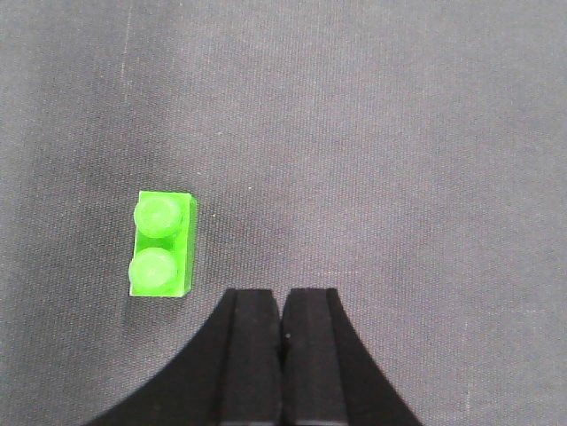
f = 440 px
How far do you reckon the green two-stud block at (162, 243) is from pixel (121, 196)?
6.0 centimeters.

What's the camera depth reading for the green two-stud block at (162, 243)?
25.1 centimeters.

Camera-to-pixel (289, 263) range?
29.1 centimeters.

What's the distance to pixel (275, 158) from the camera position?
30.0 centimeters.

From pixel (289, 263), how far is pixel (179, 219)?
8.5 centimeters.

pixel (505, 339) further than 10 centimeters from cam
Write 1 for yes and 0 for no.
1

